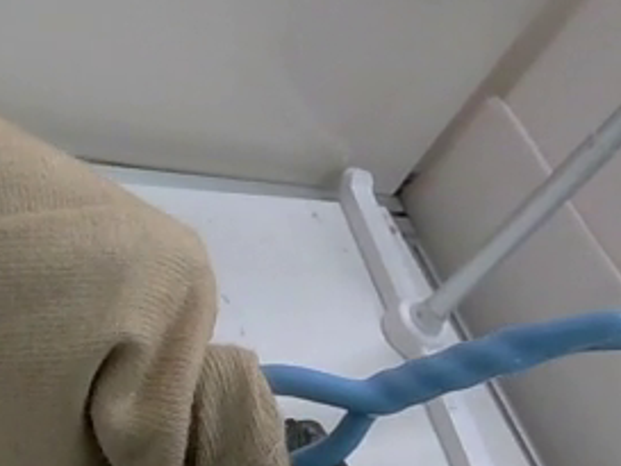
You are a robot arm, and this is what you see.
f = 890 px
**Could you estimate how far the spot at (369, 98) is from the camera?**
The spot at (369, 98) lies at roughly 33.7 in from the camera.

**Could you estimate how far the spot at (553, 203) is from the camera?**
The spot at (553, 203) lies at roughly 27.6 in from the camera.

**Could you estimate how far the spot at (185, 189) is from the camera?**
The spot at (185, 189) lies at roughly 30.8 in from the camera.

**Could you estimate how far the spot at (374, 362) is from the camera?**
The spot at (374, 362) lies at roughly 30.2 in from the camera.

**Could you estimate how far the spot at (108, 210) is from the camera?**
The spot at (108, 210) lies at roughly 4.5 in from the camera.

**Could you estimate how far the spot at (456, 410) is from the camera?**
The spot at (456, 410) lies at roughly 29.8 in from the camera.

